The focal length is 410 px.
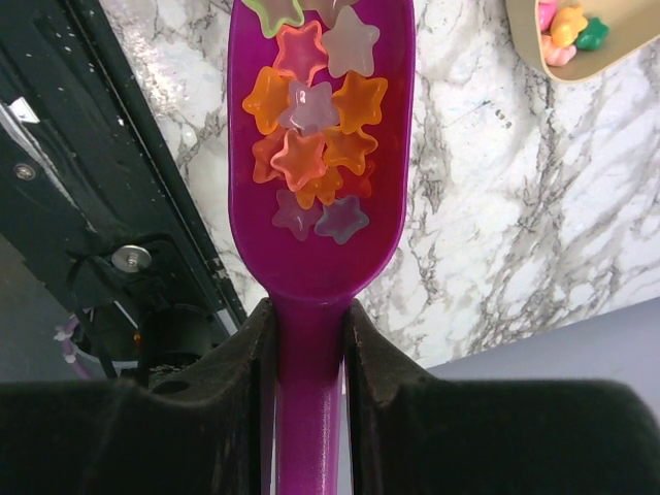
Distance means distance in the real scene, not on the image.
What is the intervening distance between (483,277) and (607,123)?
7.98 inches

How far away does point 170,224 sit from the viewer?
333mm

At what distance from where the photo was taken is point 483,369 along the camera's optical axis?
611mm

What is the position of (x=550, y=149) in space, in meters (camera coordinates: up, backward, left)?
(0.095, -0.376, -0.203)

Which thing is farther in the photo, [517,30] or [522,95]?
[522,95]

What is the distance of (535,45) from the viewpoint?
262 mm

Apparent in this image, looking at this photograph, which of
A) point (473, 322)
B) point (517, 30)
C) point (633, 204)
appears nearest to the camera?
point (517, 30)

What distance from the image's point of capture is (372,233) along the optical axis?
0.133 metres

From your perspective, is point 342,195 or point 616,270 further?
point 616,270

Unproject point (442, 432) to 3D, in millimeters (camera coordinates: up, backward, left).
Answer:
(-17, -38, -10)

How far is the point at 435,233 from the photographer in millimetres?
414

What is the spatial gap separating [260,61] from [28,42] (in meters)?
0.193

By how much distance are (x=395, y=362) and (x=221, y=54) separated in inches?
9.57

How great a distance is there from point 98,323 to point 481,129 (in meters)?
0.391

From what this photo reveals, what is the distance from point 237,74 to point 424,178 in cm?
26.1

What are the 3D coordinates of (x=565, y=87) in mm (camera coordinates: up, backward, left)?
(137, -335, -195)

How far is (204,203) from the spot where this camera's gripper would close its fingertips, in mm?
212

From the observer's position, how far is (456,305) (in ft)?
1.668

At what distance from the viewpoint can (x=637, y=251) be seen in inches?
20.71

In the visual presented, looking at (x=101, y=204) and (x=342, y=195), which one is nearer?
(x=342, y=195)

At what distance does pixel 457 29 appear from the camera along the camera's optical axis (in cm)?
28.3

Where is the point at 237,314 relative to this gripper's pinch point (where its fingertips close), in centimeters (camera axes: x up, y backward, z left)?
(-4.7, -27.6, 9.4)

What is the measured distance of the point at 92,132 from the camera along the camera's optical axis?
0.271 m

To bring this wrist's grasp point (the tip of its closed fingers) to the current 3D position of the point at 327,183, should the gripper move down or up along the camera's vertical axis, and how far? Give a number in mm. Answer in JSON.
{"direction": "up", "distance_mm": 42}

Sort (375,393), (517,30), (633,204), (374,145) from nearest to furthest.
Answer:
(375,393)
(374,145)
(517,30)
(633,204)

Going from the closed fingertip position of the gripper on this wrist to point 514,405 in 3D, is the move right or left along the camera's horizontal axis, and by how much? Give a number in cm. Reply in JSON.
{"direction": "right", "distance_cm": 2.1}

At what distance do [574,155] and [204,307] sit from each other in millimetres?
391
